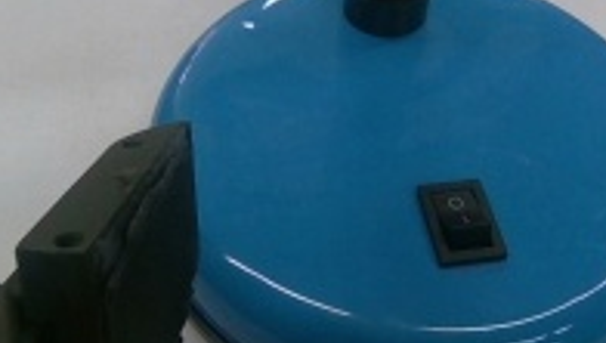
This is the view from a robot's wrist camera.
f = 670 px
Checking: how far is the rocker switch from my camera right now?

The scene depth at the rocker switch is 145 millimetres.

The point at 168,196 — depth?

The point at 168,196 appears at a camera distance of 88 millimetres.

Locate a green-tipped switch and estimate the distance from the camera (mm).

No green-tipped switch in view, so I can't say.

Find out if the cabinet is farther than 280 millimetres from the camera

I can't tell, because I don't see any cabinet.

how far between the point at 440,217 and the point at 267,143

The distance separating the point at 440,217 and the point at 267,143 is roughly 45 millimetres.

